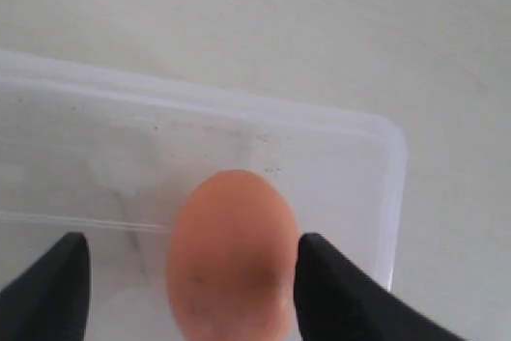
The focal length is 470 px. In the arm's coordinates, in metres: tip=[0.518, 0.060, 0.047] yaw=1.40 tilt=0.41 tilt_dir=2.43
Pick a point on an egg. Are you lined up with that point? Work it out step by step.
Egg: at (232, 266)
Spot straight below the gripper: (187, 253)
Offset right in the image: about 0.012 m
Offset up in the image: about -0.002 m
Image right, in the arm's axes = (cos(yaw), sin(yaw)) = (cos(1.40), sin(1.40)) = (0.170, 0.985)
Image up, in the arm's axes = (-sin(yaw), cos(yaw)) = (-0.985, 0.170)
Move = offset right * image right + offset up * image up = 0.012 * (0.170, 0.985) + (-0.002) * (-0.985, 0.170) = (0.004, 0.011) m
New position = tip + move = (0.518, 0.060) + (0.004, 0.011) = (0.522, 0.071) m
Distance to move = sqrt(0.004^2 + 0.011^2) = 0.012 m
Lined up (within 0.02 m)? 0.012 < 0.02, so yes
